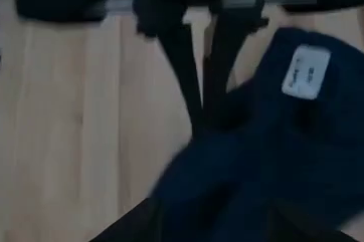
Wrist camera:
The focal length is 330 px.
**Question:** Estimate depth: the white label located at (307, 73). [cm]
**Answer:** About 32.1cm.

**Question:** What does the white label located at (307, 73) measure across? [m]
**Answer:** Approximately 0.035m.

